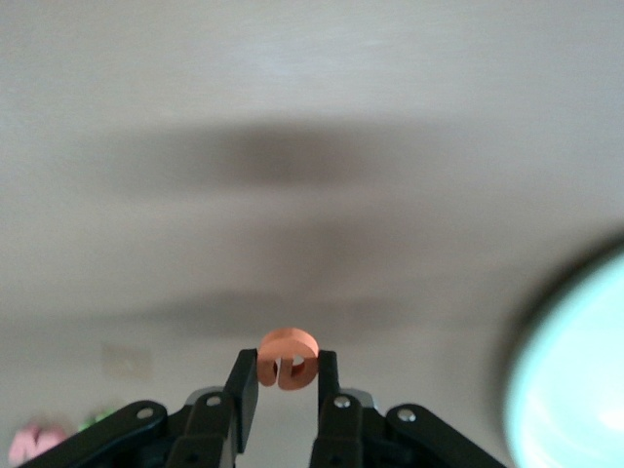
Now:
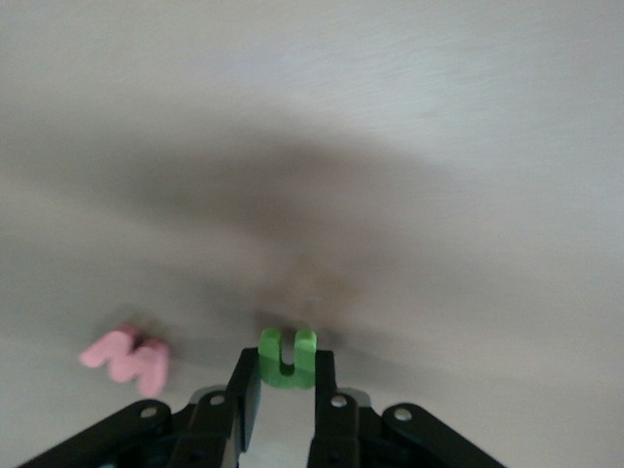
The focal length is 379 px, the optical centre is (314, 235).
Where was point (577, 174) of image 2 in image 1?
[242, 225]
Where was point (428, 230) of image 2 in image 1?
[171, 299]
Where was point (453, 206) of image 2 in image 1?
[176, 278]
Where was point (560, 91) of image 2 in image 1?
[194, 180]
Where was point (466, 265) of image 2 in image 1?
[210, 311]
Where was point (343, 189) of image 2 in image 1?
[103, 297]
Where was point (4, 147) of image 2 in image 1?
out of view
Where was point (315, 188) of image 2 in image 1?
[86, 303]
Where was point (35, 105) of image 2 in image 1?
out of view
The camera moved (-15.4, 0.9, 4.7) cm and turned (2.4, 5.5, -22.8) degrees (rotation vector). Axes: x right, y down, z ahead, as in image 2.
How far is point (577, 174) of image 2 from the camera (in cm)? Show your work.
Same point in image 1: (242, 225)
Lens distortion: small
Corrected for the turn = (242, 225) rotated by (-2.4, -5.5, 22.8) degrees = (211, 206)
Disparity in x = 211 - 577 = -366 px
Pixels from centre = 211 - 314 = -103 px
Depth = (focal length × move right - pixels from centre × move ahead) / disparity = (379 × (-15.4) - (-103) × 4.7) / (-366) = (-5836.6 - (-484.1)) / (-366) = -5352.5 / (-366) = 14.6 cm
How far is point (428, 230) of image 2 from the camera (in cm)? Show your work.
Same point in image 1: (171, 299)
Lens distortion: small
Corrected for the turn = (171, 299) rotated by (-2.4, -5.5, 22.8) degrees = (110, 247)
Disparity in x = 110 - 428 = -318 px
Pixels from centre = 110 - 314 = -204 px
Depth = (focal length × move right - pixels from centre × move ahead) / disparity = (379 × (-15.4) - (-204) × 4.7) / (-318) = (-5836.6 - (-958.8)) / (-318) = -4877.8 / (-318) = 15.3 cm
